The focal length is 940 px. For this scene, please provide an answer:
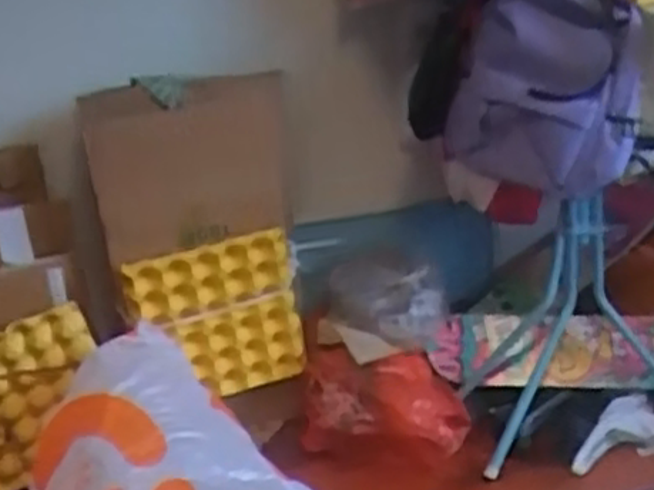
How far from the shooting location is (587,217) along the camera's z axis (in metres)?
1.64

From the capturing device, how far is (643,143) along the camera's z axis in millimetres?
1447

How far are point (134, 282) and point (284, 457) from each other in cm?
42.3

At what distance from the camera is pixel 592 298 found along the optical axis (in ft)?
5.86

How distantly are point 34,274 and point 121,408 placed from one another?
334 mm

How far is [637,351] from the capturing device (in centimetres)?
177.3

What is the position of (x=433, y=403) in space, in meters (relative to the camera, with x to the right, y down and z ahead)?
(0.200, 0.298, 1.757)

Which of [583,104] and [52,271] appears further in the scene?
[52,271]

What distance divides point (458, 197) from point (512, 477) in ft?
1.72

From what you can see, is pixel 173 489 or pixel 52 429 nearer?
pixel 173 489

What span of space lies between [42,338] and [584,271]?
97.8 centimetres

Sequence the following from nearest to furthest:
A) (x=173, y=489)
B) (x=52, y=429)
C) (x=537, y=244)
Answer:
(x=173, y=489)
(x=52, y=429)
(x=537, y=244)

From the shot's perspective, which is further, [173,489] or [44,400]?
[44,400]

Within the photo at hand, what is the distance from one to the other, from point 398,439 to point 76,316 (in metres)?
0.60

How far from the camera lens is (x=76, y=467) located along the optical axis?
145.0 centimetres

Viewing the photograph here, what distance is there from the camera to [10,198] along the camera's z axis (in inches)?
69.68

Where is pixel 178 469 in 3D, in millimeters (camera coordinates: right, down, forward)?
(-225, 342, 1451)

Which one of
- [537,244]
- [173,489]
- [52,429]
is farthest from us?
[537,244]

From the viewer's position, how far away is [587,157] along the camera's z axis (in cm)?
155.7

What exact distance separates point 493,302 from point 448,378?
36.4 cm

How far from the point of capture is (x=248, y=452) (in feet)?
5.07

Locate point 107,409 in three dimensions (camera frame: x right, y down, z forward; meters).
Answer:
(-0.349, 0.262, 1.524)

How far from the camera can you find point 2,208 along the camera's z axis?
1792 millimetres
